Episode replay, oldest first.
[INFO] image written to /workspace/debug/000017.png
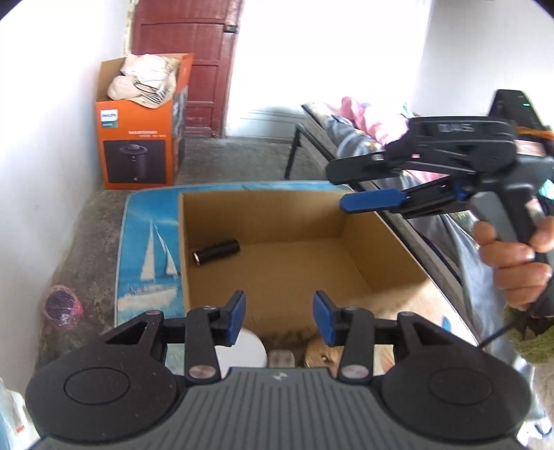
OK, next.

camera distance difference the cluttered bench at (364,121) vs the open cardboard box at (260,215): 57 centimeters.
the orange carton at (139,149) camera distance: 115 centimeters.
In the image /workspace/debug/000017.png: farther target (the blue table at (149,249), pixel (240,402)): The blue table at (149,249).
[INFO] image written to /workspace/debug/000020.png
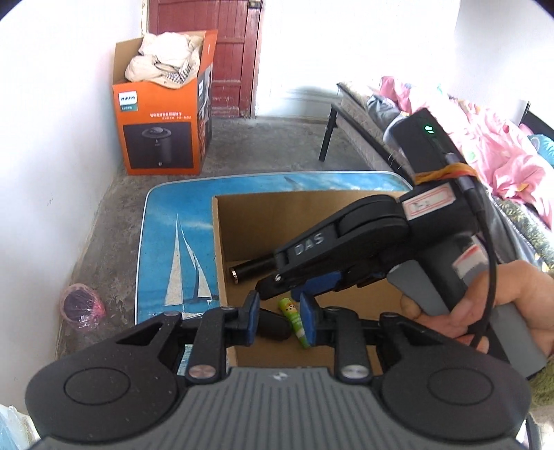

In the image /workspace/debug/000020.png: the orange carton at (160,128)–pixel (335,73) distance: 145 centimeters.
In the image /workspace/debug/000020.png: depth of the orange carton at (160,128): 108 centimeters.
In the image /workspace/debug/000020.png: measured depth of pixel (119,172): 123 centimeters.
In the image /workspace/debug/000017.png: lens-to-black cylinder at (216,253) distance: 41 centimeters.
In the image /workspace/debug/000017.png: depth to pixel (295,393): 5 centimeters.
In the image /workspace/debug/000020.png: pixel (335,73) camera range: 173 centimeters.
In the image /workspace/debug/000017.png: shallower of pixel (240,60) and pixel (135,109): Pixel (135,109).
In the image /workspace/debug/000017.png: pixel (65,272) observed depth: 80 centimeters.
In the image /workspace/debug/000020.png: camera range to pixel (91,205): 95 centimeters.
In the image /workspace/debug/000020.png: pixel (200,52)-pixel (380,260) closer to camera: Pixel (380,260).
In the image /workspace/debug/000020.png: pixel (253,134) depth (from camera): 171 centimeters.
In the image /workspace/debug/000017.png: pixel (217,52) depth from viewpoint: 154 centimeters.
